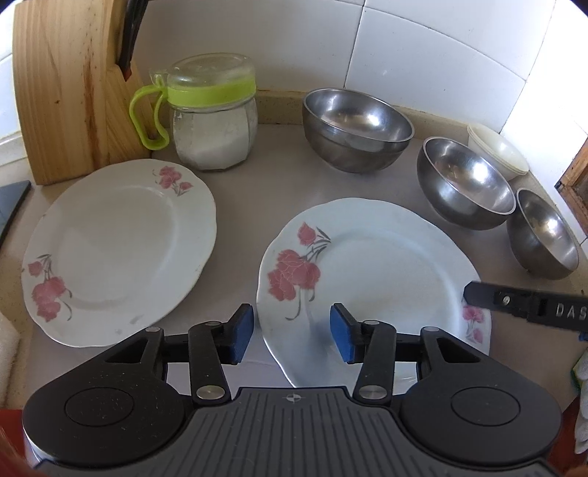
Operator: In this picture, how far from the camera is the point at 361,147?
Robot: ~21.8 centimetres.
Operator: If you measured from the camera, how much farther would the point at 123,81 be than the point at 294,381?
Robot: ~5.0 centimetres.
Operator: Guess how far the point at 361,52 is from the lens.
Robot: ~25.8 centimetres.
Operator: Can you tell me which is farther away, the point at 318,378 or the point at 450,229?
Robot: The point at 450,229.
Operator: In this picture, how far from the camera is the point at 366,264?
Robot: ~18.1 centimetres.
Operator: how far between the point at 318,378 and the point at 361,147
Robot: ~18.2 centimetres.
